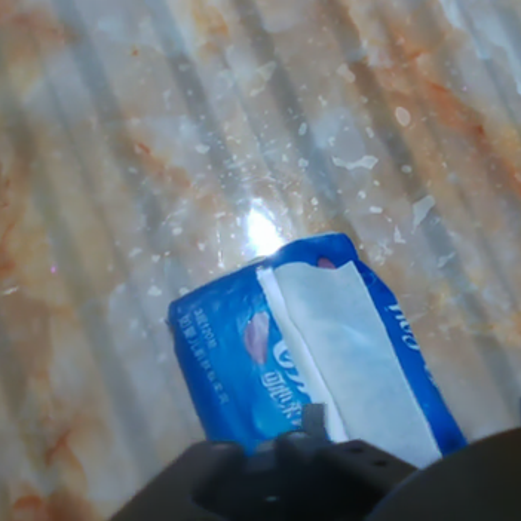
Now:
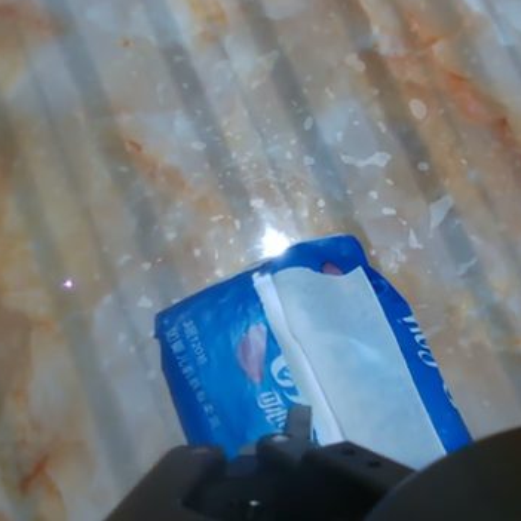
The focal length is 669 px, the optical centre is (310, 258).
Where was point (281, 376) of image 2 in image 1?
[282, 358]
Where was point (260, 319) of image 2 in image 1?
[263, 308]
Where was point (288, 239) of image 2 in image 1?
[285, 235]
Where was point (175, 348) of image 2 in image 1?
[188, 333]
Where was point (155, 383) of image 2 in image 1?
[164, 365]
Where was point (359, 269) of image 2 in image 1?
[351, 263]
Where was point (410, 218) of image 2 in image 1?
[395, 216]
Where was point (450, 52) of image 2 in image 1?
[432, 64]
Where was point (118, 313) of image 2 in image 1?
[130, 302]
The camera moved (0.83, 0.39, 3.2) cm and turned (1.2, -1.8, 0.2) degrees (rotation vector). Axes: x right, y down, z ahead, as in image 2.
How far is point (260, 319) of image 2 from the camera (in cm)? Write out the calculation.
In image 1: (263, 308)
Lens distortion: small
Without the rotation = (263, 308) rotated by (-1.2, 1.8, -0.2) degrees = (284, 322)
Shift in x = 284 - 260 = 24 px
Pixels from centre = 284 - 310 = -26 px
Depth = (focal length * move right - pixels from centre * move ahead) / shift = (669 * 0.83 - (-26) * 3.2) / 24 = (555.27 - (-83.2)) / 24 = 638.47 / 24 = 26.6 cm
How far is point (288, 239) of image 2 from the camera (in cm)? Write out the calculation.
In image 1: (285, 235)
Lens distortion: small
Without the rotation = (285, 235) rotated by (-1.2, 1.8, -0.2) degrees = (306, 249)
Shift in x = 306 - 288 = 18 px
Pixels from centre = 306 - 310 = -4 px
Depth = (focal length * move right - pixels from centre * move ahead) / shift = (669 * 0.83 - (-4) * 3.2) / 18 = (555.27 - (-12.8)) / 18 = 568.07 / 18 = 31.6 cm
